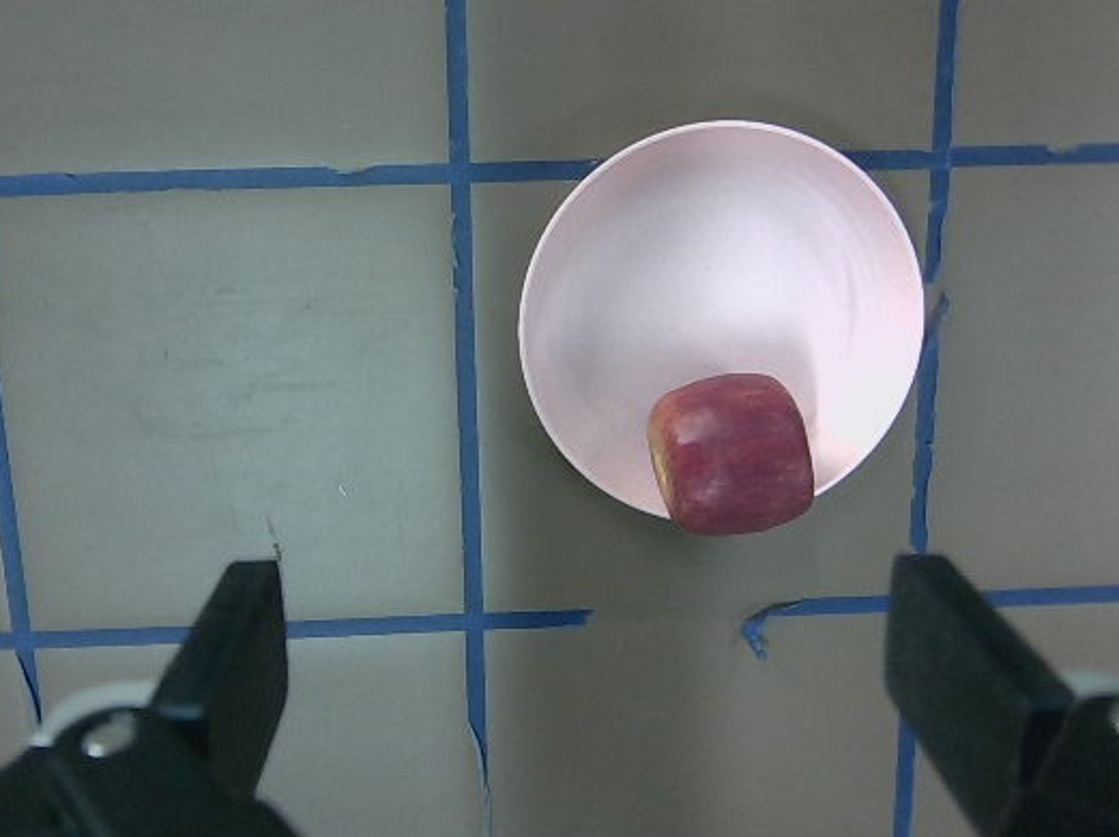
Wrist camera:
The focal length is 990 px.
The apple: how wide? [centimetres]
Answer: 6.9 cm
